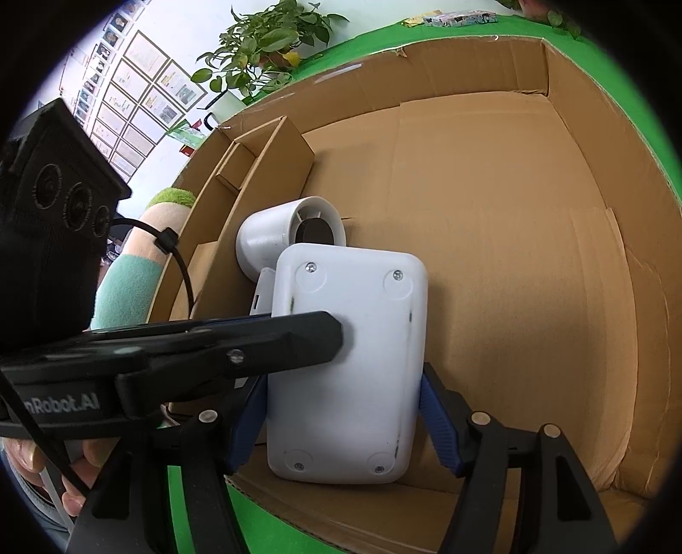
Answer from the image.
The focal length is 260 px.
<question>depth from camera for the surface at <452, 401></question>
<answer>83 mm.</answer>
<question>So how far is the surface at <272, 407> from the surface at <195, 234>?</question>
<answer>roughly 183 mm</answer>
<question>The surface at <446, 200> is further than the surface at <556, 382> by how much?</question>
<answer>That's about 69 mm.</answer>
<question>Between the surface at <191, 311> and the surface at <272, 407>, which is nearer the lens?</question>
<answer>It's the surface at <272, 407>.</answer>
